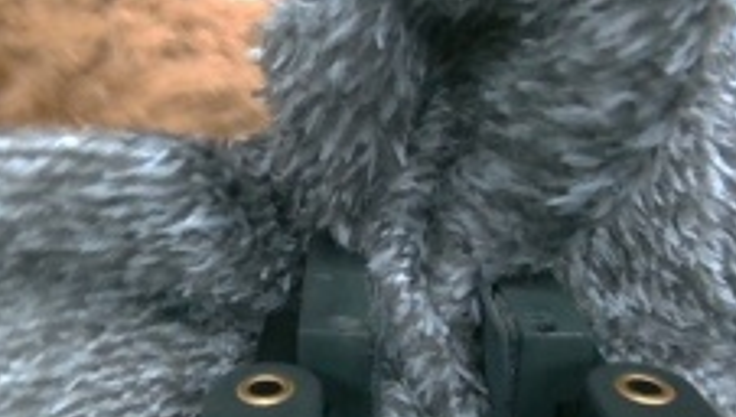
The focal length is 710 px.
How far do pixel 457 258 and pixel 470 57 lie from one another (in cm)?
2.6

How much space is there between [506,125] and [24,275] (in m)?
0.063

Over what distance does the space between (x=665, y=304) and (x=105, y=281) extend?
0.080 meters

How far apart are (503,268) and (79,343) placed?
0.181ft

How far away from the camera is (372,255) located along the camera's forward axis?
3.65 inches

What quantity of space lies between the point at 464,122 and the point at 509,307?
2.4 cm

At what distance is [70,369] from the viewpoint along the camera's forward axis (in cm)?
8.7

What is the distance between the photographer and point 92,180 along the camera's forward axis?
0.088m

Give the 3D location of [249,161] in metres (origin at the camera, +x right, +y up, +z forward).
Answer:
(-0.016, 0.006, 0.097)

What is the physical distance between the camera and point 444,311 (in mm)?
91

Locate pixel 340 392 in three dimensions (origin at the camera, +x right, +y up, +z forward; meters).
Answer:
(-0.003, -0.020, 0.078)

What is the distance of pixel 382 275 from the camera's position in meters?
0.091

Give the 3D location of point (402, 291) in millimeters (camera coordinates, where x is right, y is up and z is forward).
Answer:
(4, -11, 90)

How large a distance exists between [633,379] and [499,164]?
30 millimetres

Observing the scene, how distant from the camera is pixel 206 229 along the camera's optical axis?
0.307ft

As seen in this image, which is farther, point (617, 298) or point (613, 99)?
point (617, 298)

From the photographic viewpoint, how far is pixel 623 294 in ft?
0.343

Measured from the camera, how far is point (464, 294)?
0.091 m

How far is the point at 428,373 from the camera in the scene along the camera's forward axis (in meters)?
0.086
